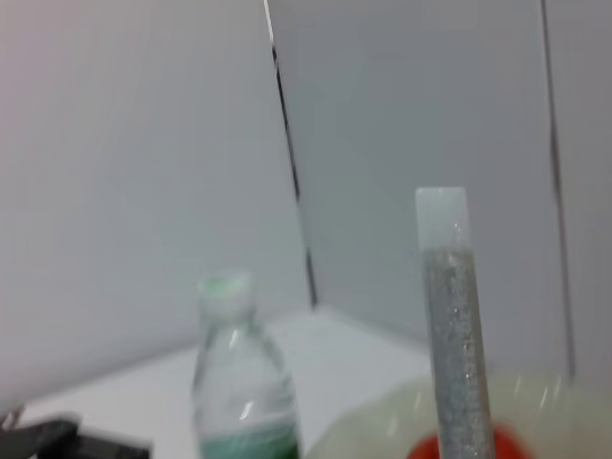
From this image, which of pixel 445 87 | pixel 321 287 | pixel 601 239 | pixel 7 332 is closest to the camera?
pixel 601 239

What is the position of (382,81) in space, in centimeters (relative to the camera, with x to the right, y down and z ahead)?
(7.5, -14.5, 67.1)

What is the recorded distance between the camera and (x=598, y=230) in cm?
50.0

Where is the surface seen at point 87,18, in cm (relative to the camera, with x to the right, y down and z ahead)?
(-23.4, -22.7, 74.3)

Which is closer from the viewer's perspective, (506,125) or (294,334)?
(506,125)

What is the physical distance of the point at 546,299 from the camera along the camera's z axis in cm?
56.1

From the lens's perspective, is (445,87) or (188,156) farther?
(188,156)

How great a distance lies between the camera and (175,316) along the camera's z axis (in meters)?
0.835

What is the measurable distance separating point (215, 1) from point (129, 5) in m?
0.099

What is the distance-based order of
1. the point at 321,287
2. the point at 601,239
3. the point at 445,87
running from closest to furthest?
1. the point at 601,239
2. the point at 445,87
3. the point at 321,287

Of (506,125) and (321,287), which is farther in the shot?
(321,287)

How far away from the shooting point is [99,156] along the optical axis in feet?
2.526

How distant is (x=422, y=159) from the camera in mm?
650

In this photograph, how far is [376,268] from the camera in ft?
2.511

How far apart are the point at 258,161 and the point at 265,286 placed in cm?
16.0

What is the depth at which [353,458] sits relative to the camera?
0.448m

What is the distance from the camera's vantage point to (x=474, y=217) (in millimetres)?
610

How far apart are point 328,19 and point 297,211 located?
25.5 centimetres

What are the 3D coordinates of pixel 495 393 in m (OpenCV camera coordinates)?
(0.133, 0.116, 0.486)

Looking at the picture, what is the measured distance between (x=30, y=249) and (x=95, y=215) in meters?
0.078

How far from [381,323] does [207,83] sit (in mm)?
346

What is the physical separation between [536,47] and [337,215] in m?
0.353

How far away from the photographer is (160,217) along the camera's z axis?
0.810 metres
